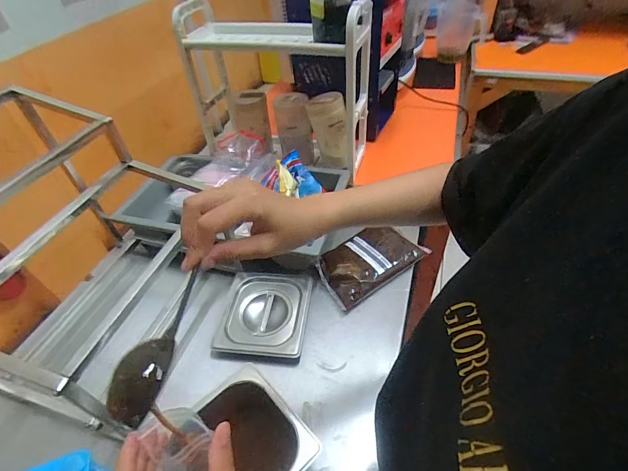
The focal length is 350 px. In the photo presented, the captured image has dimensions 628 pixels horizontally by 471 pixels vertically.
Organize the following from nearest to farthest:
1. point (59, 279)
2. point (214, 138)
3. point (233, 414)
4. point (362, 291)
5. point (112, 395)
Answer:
point (233, 414), point (112, 395), point (362, 291), point (214, 138), point (59, 279)

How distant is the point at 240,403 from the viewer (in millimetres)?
516

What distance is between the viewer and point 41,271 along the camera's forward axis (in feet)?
4.211

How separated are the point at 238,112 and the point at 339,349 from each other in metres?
0.647

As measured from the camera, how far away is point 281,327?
0.669 meters

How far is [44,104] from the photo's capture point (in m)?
0.560

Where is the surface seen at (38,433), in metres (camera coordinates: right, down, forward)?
(-0.480, 0.345, 0.615)

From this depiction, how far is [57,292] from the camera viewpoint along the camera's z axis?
1.368 m

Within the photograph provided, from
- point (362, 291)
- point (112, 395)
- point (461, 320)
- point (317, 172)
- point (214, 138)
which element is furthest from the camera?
point (214, 138)

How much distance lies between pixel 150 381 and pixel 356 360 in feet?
1.195

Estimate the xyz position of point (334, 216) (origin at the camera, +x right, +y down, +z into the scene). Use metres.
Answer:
(0.020, -0.018, 0.350)

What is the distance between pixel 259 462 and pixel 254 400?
79mm

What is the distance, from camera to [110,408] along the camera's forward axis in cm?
58.4

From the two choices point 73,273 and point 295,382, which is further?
point 73,273

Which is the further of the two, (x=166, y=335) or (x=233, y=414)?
(x=166, y=335)

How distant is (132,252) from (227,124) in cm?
40.8

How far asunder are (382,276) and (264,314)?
251 millimetres

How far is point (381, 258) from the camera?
29.63 inches

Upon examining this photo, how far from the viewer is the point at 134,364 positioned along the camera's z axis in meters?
0.609

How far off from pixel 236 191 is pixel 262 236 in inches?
1.71

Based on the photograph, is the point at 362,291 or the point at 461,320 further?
the point at 362,291

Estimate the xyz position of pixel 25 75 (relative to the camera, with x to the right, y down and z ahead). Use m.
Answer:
(-1.044, -0.579, 1.277)

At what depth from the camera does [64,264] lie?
1.317 meters
